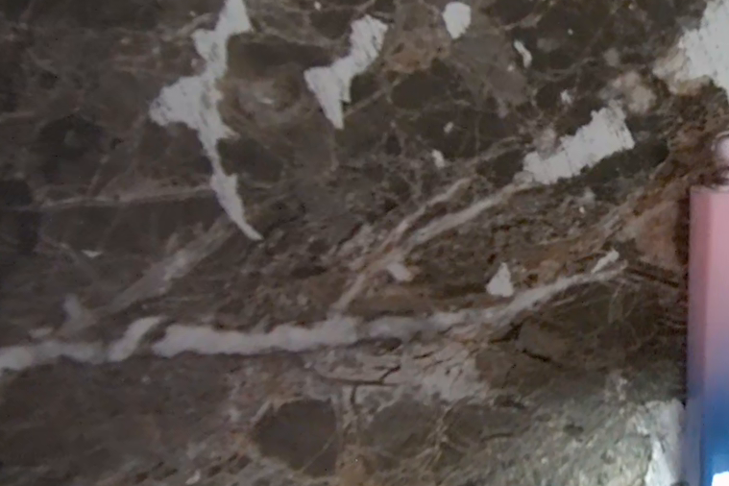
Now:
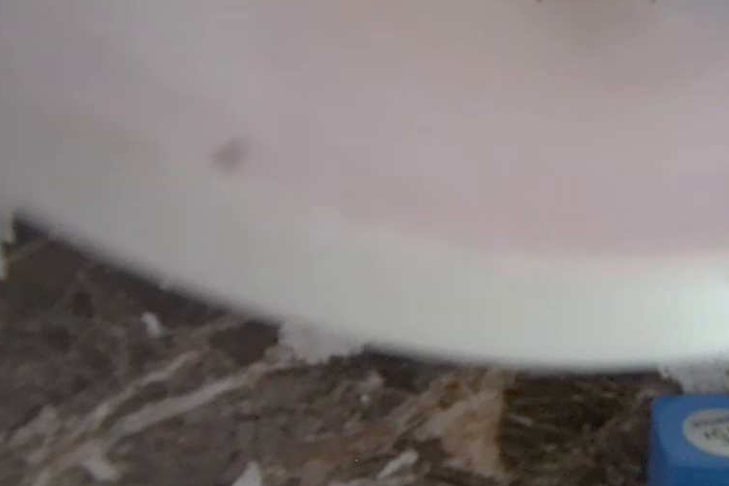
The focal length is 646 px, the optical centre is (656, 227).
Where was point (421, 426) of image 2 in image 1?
[621, 230]
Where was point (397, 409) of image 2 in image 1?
[604, 217]
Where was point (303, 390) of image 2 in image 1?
[539, 204]
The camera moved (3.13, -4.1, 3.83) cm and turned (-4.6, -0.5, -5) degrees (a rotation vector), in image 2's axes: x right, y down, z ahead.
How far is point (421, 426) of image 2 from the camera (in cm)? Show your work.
Same point in image 1: (621, 230)
Lens distortion: small, but non-square pixels can throw off triangulation
Depth ≈ 10.2 cm
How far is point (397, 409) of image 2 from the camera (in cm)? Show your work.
Same point in image 1: (604, 217)
Lens distortion: small, but non-square pixels can throw off triangulation
Depth ≈ 10.1 cm
